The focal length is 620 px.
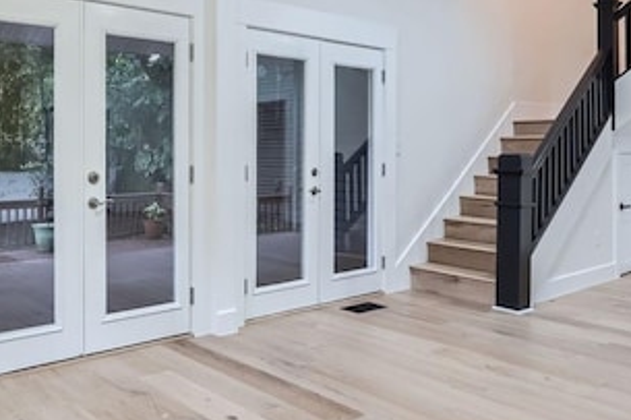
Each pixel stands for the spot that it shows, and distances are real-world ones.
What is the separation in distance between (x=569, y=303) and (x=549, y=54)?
10.5 ft

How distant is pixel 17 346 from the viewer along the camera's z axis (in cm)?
321

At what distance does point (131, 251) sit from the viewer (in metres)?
3.71

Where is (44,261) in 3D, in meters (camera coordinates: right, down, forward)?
(-1.50, 0.29, 3.29)

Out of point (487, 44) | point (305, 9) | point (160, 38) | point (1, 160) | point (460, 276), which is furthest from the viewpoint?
point (487, 44)

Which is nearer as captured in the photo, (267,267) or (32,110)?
(32,110)

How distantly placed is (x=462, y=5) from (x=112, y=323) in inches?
173

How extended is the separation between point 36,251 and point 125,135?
2.78ft

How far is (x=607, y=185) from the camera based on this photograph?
20.3ft

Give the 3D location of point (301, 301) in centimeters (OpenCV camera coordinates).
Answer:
(-14, 67, 483)

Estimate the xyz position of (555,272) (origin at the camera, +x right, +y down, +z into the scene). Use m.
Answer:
(1.90, 0.48, 5.55)

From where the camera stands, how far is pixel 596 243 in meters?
6.13

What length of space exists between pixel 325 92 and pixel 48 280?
252 cm

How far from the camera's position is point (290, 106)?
4619mm

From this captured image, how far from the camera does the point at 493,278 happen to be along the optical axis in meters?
5.31

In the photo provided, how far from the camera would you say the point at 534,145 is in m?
6.43

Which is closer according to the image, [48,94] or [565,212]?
[48,94]

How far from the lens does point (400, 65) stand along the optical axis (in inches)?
213

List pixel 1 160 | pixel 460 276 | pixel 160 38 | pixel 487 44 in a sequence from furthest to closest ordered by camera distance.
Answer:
pixel 487 44 > pixel 460 276 > pixel 160 38 > pixel 1 160

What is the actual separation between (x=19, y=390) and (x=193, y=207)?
1489mm

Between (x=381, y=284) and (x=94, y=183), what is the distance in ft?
9.28

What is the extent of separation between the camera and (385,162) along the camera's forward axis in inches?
210

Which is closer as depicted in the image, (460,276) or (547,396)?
(547,396)
